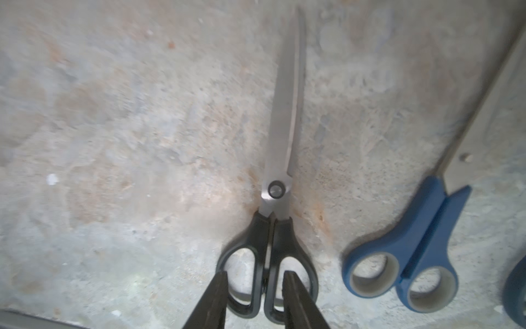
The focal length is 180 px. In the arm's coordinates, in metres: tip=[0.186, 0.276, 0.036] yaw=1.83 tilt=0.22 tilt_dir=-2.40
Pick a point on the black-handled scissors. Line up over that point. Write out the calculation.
Black-handled scissors: pixel (269, 231)
Going straight down, the gripper lands at: (260, 253)
Gap right in the image: about 0.006 m
Gap up in the image: about 0.013 m
Image right, in the arm's axes = (cos(yaw), sin(yaw)) = (cos(1.83), sin(1.83)) = (-0.256, 0.967)
Image up, in the arm's axes = (-sin(yaw), cos(yaw)) = (-0.967, -0.256)
Move = gap right * image right + gap up * image up = 0.006 * (-0.256, 0.967) + 0.013 * (-0.967, -0.256) = (-0.014, 0.002) m
New position = tip + move = (0.186, 0.276) + (-0.014, 0.002) = (0.172, 0.278) m
Length of the move = sqrt((-0.014)^2 + 0.002^2) = 0.014 m
Lined up before moving (within 0.02 m)? 0.014 < 0.02, so yes
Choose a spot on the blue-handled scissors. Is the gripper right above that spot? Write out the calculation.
Blue-handled scissors: pixel (413, 247)
Going straight down, the gripper lands at: (260, 253)
Gap right in the image: about 0.088 m
Gap up in the image: about 0.008 m
Image right, in the arm's axes = (cos(yaw), sin(yaw)) = (cos(1.83), sin(1.83)) = (-0.256, 0.967)
Image up, in the arm's axes = (-sin(yaw), cos(yaw)) = (-0.967, -0.256)
Move = gap right * image right + gap up * image up = 0.088 * (-0.256, 0.967) + 0.008 * (-0.967, -0.256) = (-0.030, 0.083) m
New position = tip + move = (0.186, 0.276) + (-0.030, 0.083) = (0.156, 0.359) m
Length of the move = sqrt((-0.030)^2 + 0.083^2) = 0.088 m
Lined up (within 0.02 m)? 0.088 >= 0.02, so no
